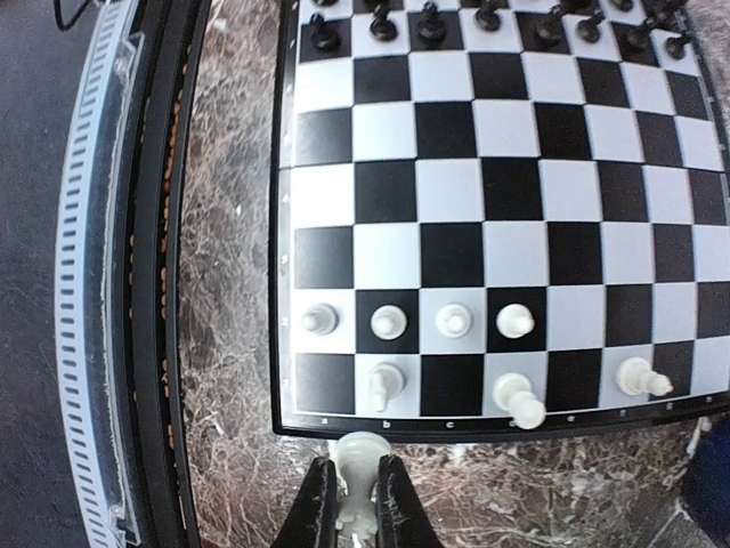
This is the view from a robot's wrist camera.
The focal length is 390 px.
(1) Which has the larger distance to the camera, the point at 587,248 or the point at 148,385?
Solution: point at 148,385
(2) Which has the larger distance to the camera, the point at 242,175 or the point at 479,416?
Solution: point at 242,175
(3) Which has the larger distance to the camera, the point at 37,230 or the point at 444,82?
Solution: point at 37,230
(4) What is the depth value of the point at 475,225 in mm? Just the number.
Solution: 180
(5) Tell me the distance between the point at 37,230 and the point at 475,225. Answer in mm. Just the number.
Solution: 330
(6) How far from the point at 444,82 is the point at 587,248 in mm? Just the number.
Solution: 112
